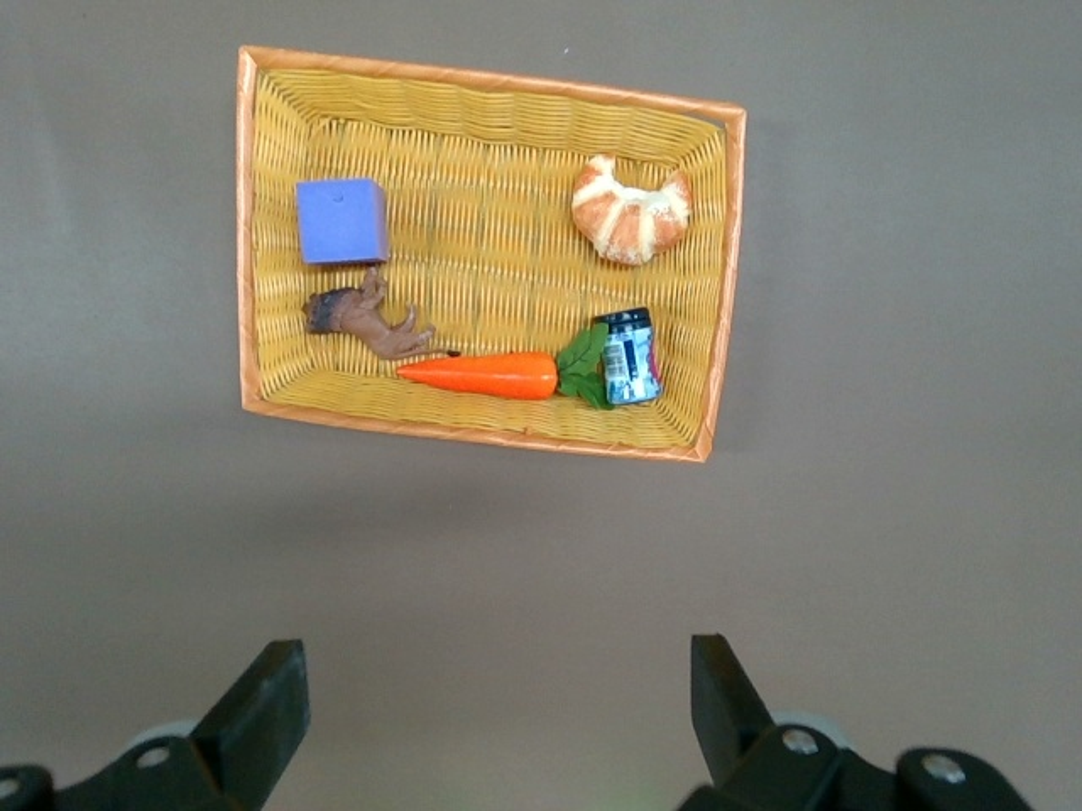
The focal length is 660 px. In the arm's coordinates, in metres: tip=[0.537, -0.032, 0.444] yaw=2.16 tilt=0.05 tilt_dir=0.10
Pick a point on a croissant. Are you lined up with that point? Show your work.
Croissant: at (633, 223)
Spot straight below the gripper: (538, 401)
Offset right in the image: about 0.080 m
Offset up in the image: about 0.149 m
Image right, in the arm's axes = (cos(yaw), sin(yaw)) = (cos(2.16), sin(2.16)) = (-0.556, 0.831)
Image up, in the arm's axes = (-sin(yaw), cos(yaw)) = (-0.831, -0.556)
Move = offset right * image right + offset up * image up = 0.080 * (-0.556, 0.831) + 0.149 * (-0.831, -0.556) = (-0.168, -0.016) m
New position = tip + move = (0.537, -0.032) + (-0.168, -0.016) = (0.369, -0.048) m
Length of the move = sqrt((-0.168)^2 + (-0.016)^2) = 0.169 m
Lined up (within 0.02 m)? 0.169 >= 0.02, so no
